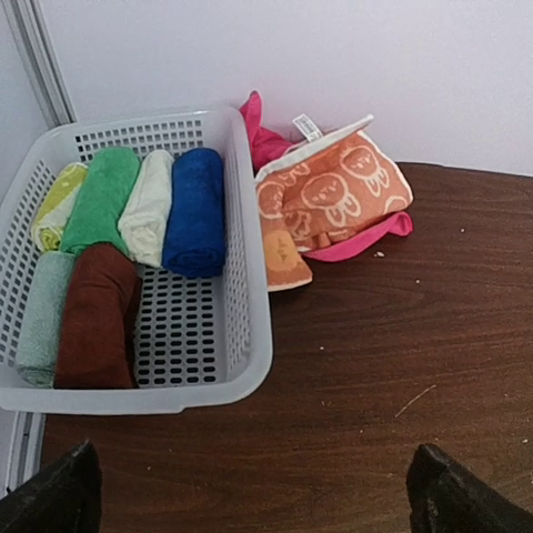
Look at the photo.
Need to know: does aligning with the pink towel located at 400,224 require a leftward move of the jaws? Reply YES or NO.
NO
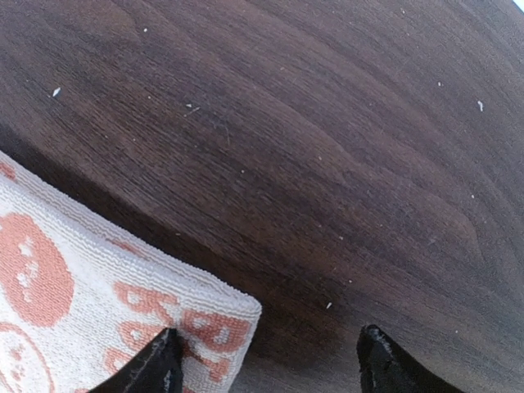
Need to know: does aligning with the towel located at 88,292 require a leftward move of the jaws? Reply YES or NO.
YES
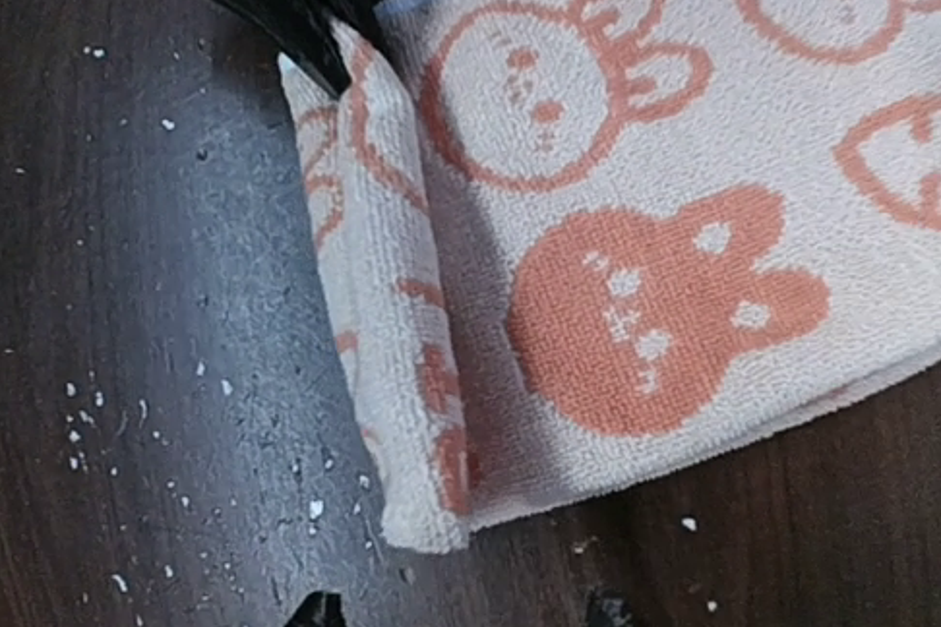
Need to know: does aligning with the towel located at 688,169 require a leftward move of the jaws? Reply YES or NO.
NO
